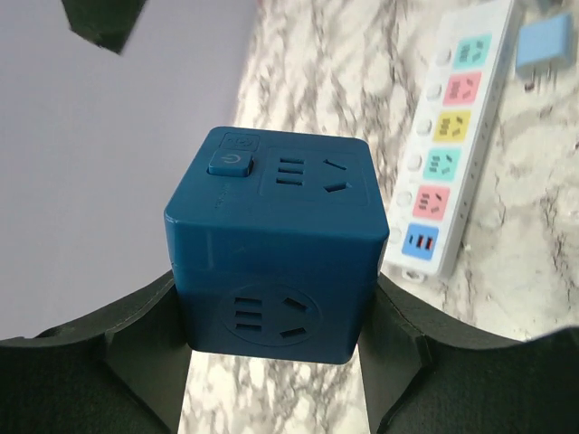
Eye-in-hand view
Depth of the spot at column 290, row 98 from the viewer in cm? -> The spot at column 290, row 98 sits about 64.0 cm away.
Work out how far the spot at column 545, row 18 is from the spot at column 1, row 139. In cm, please. -> Close to 71.2 cm.
Compute the depth of the spot at column 545, row 18 in camera coordinates. In cm, please. -> Roughly 35.6 cm.
Guess how far the blue cube adapter @ column 280, row 253 is from the lens. In cm, please. -> Its depth is about 9.2 cm.
How far back from the lens is the spot at column 513, row 165 in cm? -> The depth is 34.7 cm.
For my depth test, please say which of the spot at column 294, row 208 and the spot at column 224, row 358 is the farther object. -> The spot at column 224, row 358 is further.
